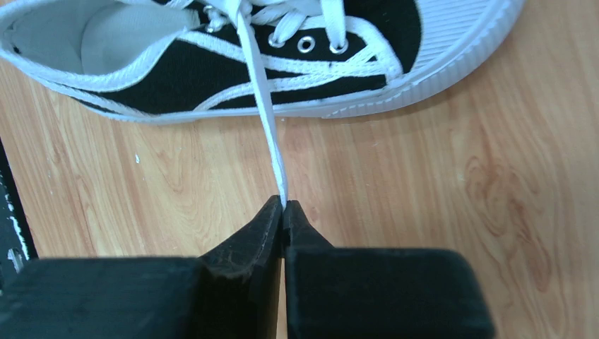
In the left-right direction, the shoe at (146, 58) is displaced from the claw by 6.1 cm to the left.
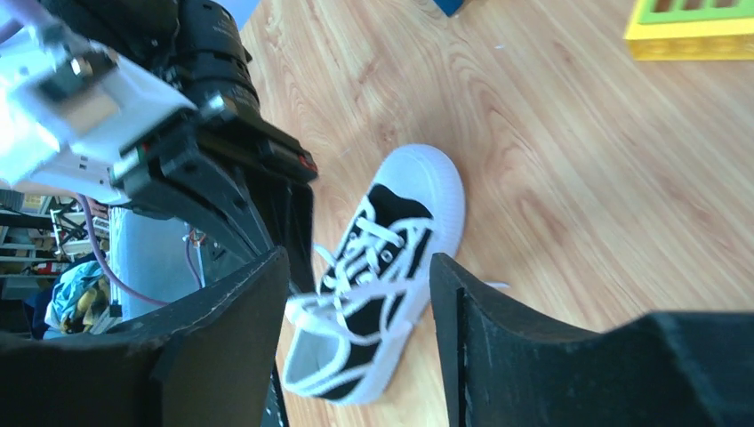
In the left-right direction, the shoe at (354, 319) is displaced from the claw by 0.9 cm to the left.
